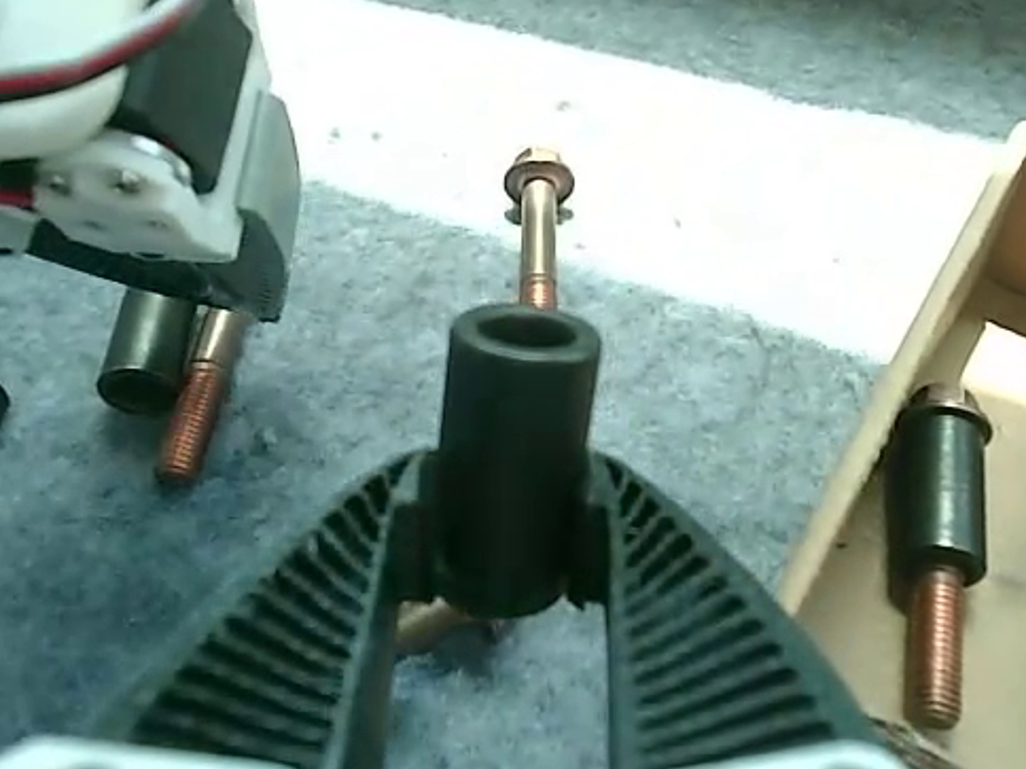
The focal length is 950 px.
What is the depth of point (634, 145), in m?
0.303
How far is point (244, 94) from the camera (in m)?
0.164
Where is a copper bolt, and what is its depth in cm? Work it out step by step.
Position in the image: (938, 594)
Edge pixels: (935, 568), (935, 727)
Apparent span = 727 - 568 = 159 px
Physical span ≈ 3.0 cm
Depth = focal length × physical span / apparent span = 950 × 3.0 / 159 = 17.9 cm
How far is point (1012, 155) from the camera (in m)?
0.221
